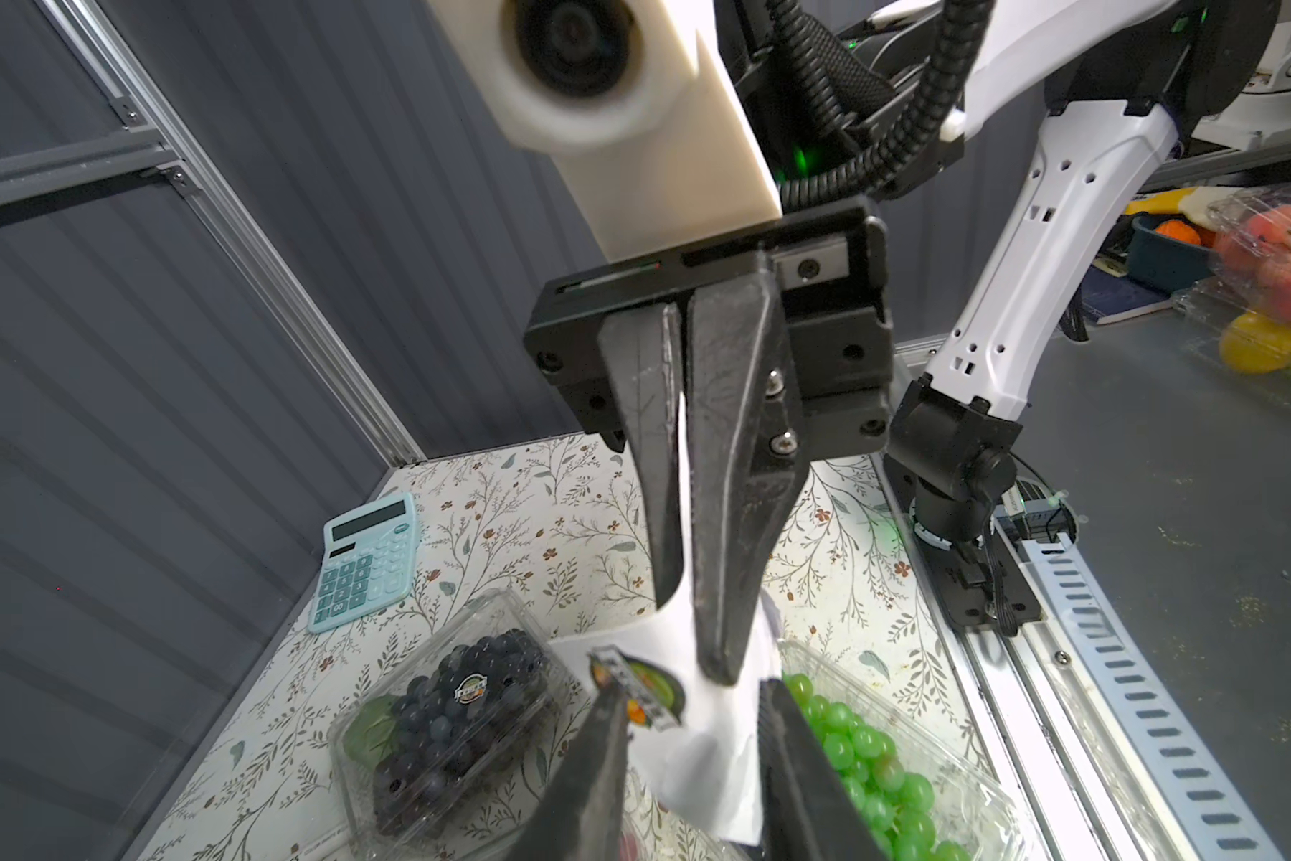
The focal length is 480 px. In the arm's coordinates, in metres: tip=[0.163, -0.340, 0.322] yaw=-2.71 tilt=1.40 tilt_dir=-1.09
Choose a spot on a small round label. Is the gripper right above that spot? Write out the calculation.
Small round label: pixel (475, 686)
Where the gripper would land: (689, 702)
Offset right in the image ≈ -0.238 m
Offset up in the image ≈ 0.145 m
Image right, in the arm's axes = (cos(yaw), sin(yaw)) = (cos(-2.71), sin(-2.71)) = (-0.908, -0.418)
Image up, in the arm's axes = (-sin(yaw), cos(yaw)) = (0.418, -0.908)
Move = offset right × image right + offset up × image up = -0.238 × (-0.908, -0.418) + 0.145 × (0.418, -0.908) = (0.277, -0.032) m
New position = tip + move = (0.163, -0.340) + (0.277, -0.032) = (0.440, -0.372) m
Distance to move = √(0.277² + (-0.032)²) = 0.279 m
Lined up (within 0.02 m)? 0.279 ≥ 0.02, so no
